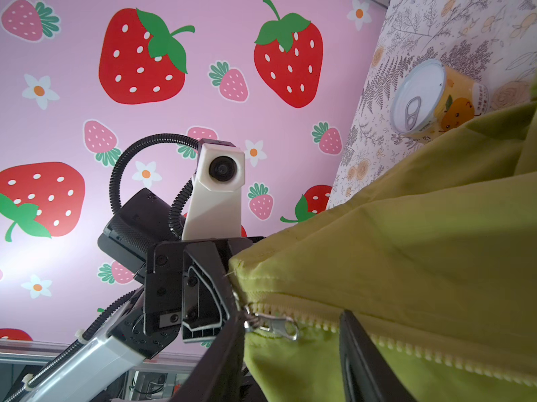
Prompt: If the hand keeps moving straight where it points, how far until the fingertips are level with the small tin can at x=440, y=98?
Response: That'd be 171 mm.

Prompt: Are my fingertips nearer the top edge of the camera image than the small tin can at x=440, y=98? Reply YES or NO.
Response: NO.

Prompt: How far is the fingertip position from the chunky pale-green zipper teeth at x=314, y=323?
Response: The gap is 12 mm.

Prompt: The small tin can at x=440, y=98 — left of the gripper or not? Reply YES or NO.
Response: NO

